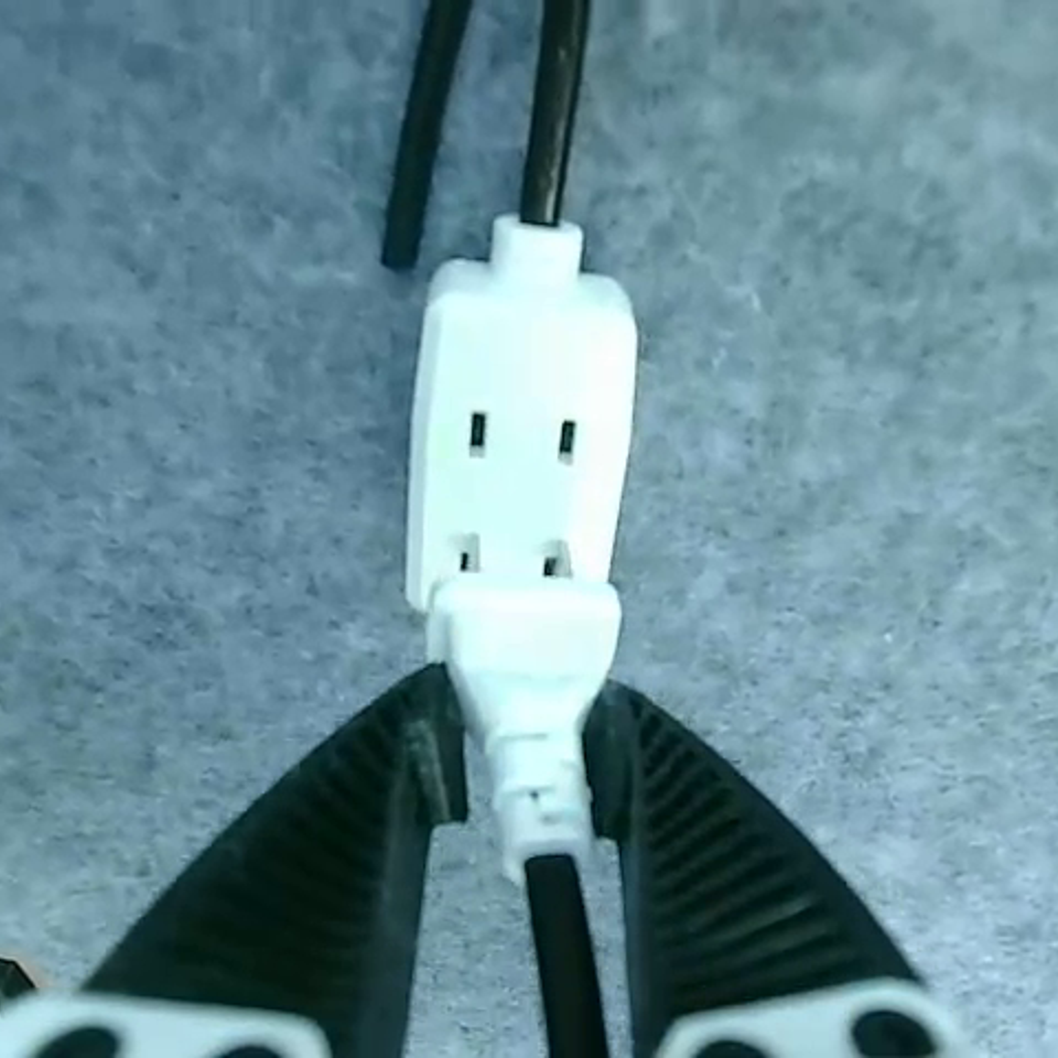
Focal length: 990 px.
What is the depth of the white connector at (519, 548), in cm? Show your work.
Real size ≈ 2.7 cm
Edges: (409, 542), (612, 554)
Size in the image = √((612 - 409)² + (554 - 542)²) = 203 px
Distance = focal length · real size / size in the image = 990 · 2.7 / 203 = 13.2 cm
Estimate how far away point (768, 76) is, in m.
0.13
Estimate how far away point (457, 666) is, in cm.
12.7
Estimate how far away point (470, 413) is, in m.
0.13
